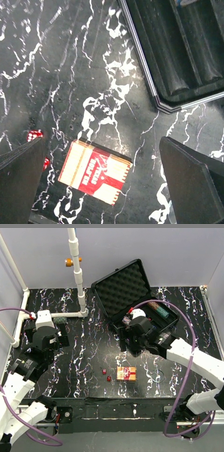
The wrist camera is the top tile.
Q: Please work out how wide the red-and-yellow card box seen at (96,172) is. (Unit: centimetres) Tell me briefly.
A: Edge to edge, the red-and-yellow card box seen at (96,172) spans 9.2 cm.
Q: The red-and-yellow card box seen at (96,172) is how far from the camera (centimetres)? Tell me briefly.
A: From the lens, the red-and-yellow card box seen at (96,172) is about 29.3 cm away.
